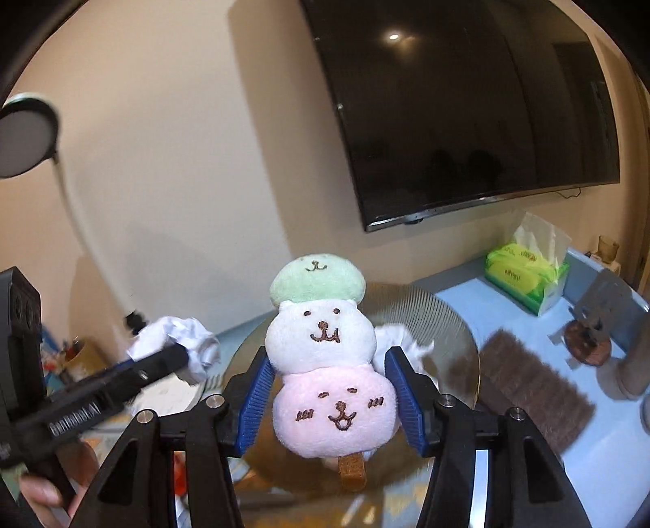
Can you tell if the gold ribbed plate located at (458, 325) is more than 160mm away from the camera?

Yes

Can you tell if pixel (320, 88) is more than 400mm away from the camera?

No

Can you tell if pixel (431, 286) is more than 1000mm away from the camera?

No

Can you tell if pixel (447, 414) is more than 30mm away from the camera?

Yes

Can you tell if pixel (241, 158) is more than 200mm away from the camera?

Yes

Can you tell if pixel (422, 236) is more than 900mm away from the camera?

No

